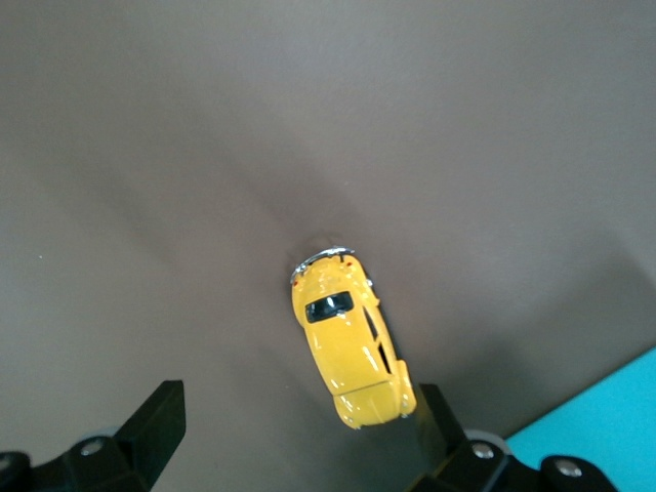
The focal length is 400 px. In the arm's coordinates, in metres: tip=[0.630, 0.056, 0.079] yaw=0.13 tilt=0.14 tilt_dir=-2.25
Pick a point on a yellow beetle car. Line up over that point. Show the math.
Yellow beetle car: at (347, 341)
Spot straight below the gripper: (319, 336)
Gap right in the picture ≈ 0.016 m
Gap up in the picture ≈ -0.001 m
Picture right, in the arm's axes = (cos(yaw), sin(yaw)) = (cos(0.13), sin(0.13)) = (0.992, 0.130)
Picture up, in the arm's axes = (-sin(yaw), cos(yaw)) = (-0.130, 0.992)
Move = gap right · picture right + gap up · picture up = 0.016 · (0.992, 0.130) + (-0.001) · (-0.130, 0.992) = (0.016, 0.001) m
Target = tip + move = (0.630, 0.056) + (0.016, 0.001) = (0.646, 0.057) m
Distance to move = √(0.016² + 0.001²) = 0.016 m
Lined up before moving (within 0.02 m)? 0.016 < 0.02, so yes
